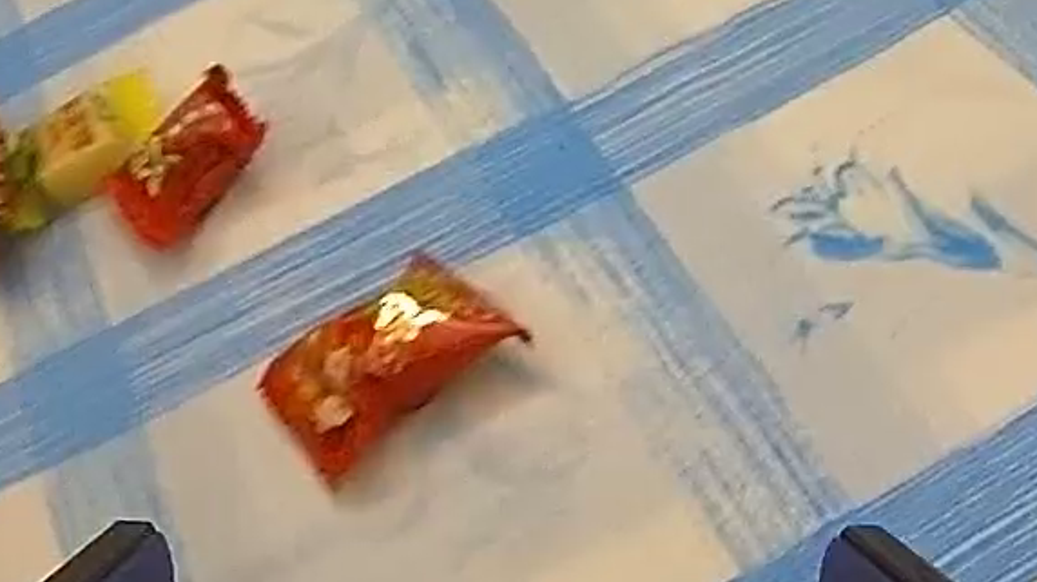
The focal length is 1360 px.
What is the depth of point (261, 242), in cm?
29.5
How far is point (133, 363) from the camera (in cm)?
28.1
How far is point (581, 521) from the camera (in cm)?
23.6
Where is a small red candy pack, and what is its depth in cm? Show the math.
Location: (372, 363)
Opposite edges: (290, 431), (476, 290)
Size in pixels = √((476 − 290)² + (431 − 290)²) = 233 px
Physical size ≈ 4.5 cm
Distance from the camera = focal length × physical size / size in pixels = 1360 × 4.5 / 233 = 26.3 cm
